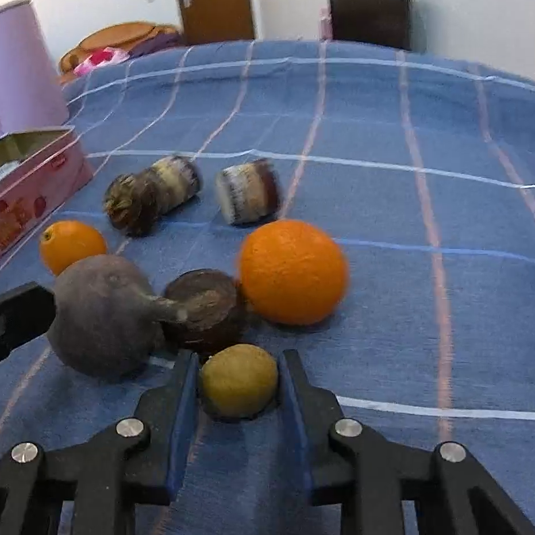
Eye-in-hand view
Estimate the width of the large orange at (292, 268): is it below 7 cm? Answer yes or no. yes
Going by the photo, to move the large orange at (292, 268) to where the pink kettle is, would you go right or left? left
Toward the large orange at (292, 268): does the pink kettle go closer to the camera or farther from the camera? closer
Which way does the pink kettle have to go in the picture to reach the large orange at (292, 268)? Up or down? down
